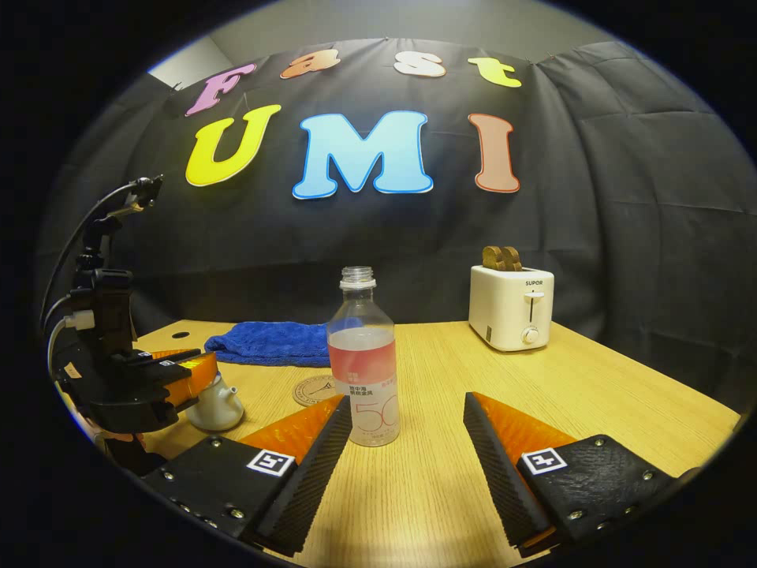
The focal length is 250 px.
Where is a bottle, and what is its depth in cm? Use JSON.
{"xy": [361, 328], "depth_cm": 18.0}
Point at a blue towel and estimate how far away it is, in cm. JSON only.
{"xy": [277, 344], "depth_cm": 42.3}
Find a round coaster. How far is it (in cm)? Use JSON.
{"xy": [315, 389], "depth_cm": 31.0}
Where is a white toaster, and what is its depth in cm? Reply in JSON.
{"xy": [509, 294], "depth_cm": 39.4}
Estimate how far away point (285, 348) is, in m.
0.407
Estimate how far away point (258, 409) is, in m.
0.252
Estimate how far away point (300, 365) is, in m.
0.388
